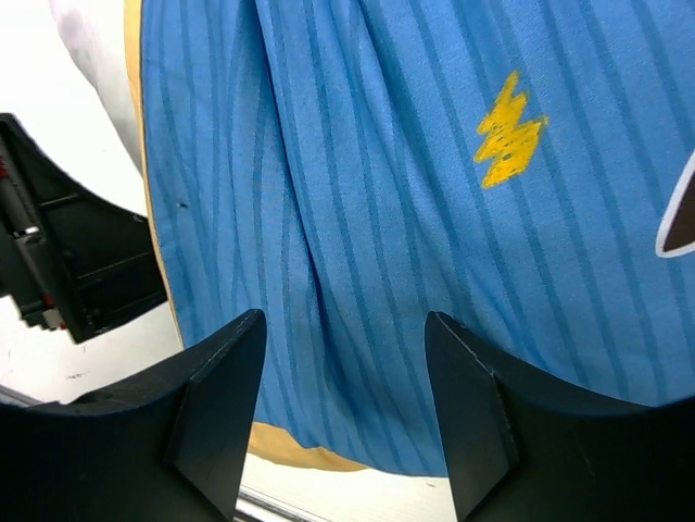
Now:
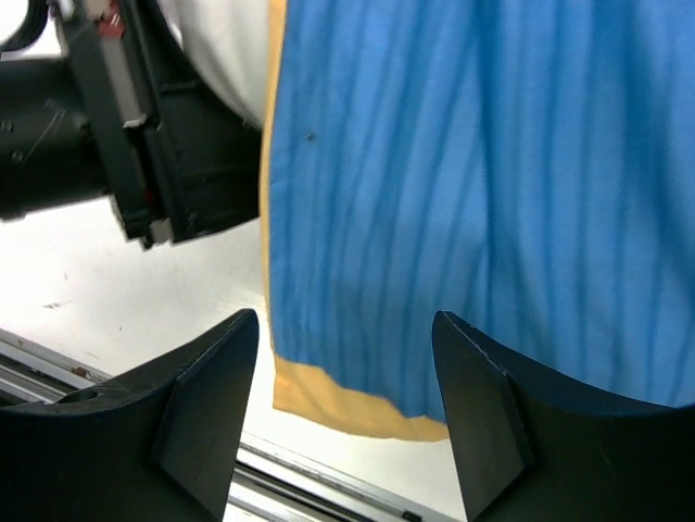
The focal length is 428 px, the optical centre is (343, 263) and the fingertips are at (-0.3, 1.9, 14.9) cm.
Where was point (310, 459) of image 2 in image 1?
[291, 505]
